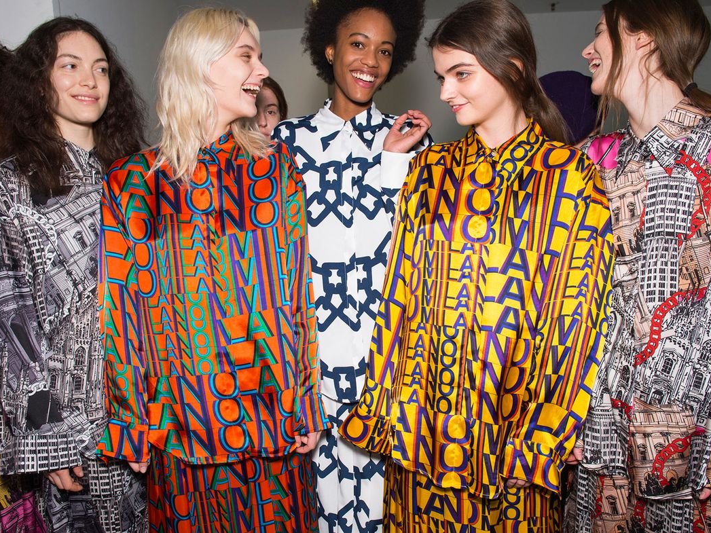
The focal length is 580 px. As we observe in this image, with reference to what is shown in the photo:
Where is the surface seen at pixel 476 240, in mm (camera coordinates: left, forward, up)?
(-299, 1434, 65)

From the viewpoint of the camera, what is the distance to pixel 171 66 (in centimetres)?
156

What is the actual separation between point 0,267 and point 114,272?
0.31 m

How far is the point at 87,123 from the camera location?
1667mm

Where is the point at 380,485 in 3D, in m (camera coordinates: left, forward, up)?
(-0.08, 1.75, -0.66)

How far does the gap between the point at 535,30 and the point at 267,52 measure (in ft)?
7.10

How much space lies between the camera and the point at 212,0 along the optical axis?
340 centimetres

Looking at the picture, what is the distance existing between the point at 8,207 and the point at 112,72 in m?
0.54

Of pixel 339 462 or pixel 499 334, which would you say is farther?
pixel 339 462

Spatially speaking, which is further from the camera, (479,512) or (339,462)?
(339,462)

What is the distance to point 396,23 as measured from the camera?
2.05 meters

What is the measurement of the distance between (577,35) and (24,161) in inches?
168

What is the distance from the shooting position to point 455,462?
4.66ft

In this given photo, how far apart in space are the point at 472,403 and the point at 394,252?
0.44 metres

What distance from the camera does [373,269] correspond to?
67.3 inches

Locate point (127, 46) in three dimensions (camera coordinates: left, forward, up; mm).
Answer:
(1231, 3133, 1187)

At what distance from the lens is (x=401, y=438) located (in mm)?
1481

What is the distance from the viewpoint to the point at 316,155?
5.82 feet

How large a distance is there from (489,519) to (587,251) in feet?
2.31

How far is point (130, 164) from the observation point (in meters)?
1.50

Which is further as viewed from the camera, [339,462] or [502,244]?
[339,462]
